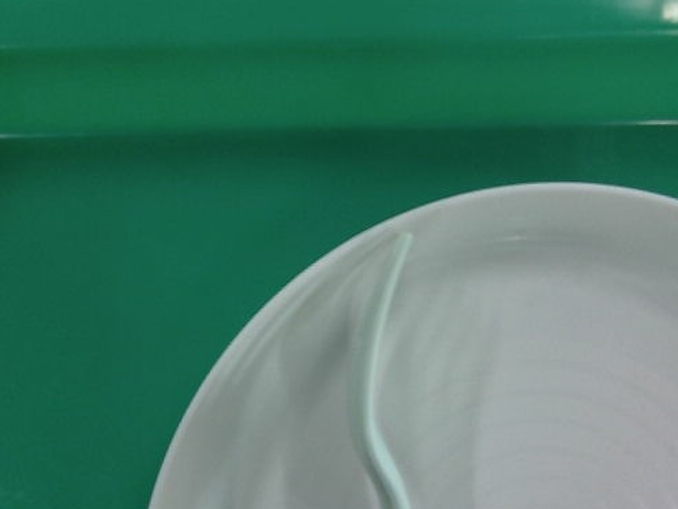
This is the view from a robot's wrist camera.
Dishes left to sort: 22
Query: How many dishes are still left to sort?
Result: There are 22 dishes left to sort.
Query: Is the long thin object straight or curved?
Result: It is curved, with a gentle bend along its length.
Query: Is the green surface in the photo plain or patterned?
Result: The green surface is plain, with no printed pattern.
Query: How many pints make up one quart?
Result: Two pints make up one quart.
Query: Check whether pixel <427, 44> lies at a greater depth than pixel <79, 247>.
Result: no
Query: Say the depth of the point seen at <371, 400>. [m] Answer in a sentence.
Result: The point seen at <371, 400> has a depth from the camera of 0.153 m.
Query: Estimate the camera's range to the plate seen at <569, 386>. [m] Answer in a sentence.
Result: From the viewpoint of this photo, the plate seen at <569, 386> is 0.154 m away.
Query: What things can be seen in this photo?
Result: A white plate, a thin pale green object lying on it, and a green surface with a ridged edge are in view.
